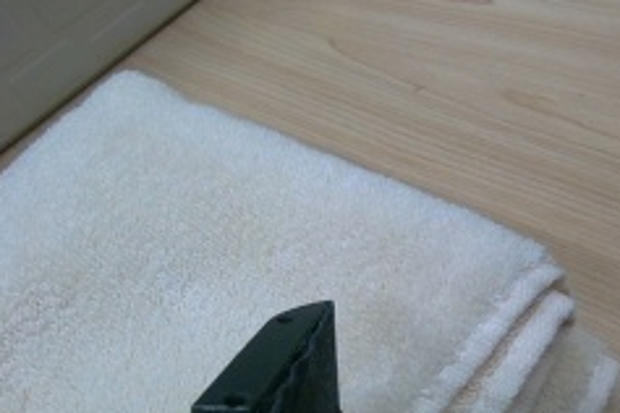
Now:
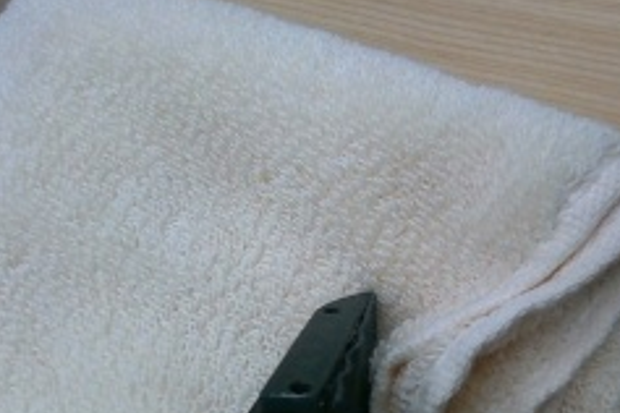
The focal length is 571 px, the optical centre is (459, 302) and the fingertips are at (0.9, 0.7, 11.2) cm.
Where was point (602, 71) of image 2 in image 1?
[533, 195]
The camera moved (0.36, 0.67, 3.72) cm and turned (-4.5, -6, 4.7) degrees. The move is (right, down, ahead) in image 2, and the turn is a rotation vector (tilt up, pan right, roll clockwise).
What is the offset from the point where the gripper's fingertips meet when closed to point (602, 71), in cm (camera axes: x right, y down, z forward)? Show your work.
In image 1: (533, 195)
Lens distortion: small
Corrected for the turn = (533, 195) rotated by (4.5, 6, -4.7) degrees = (585, 137)
Parallax in y = 137 - 71 = 66 px
Pixels from centre = 137 - 302 = -165 px
Depth = (focal length * move down - pixels from centre * move ahead) / parallax = (571 * 0.67 - (-165) * 3.72) / 66 = (382.57 - (-613.8)) / 66 = 996.37 / 66 = 15.1 cm
Right of the camera = (x - centre x) * depth / focal length = (602 - 459) * 15.1 / 571 = 3.8 cm
Down from the camera = (y - centre y) * depth / focal length = (71 - 302) * 15.1 / 571 = -6.1 cm
From the fingertips = (right, down, depth) - fingertips = (3.8, -6.1, 15.1) - (0.9, 0.7, 11.2) = (2.9, -6.8, 3.9) cm
If I closed now, would that point be between the fingertips? no
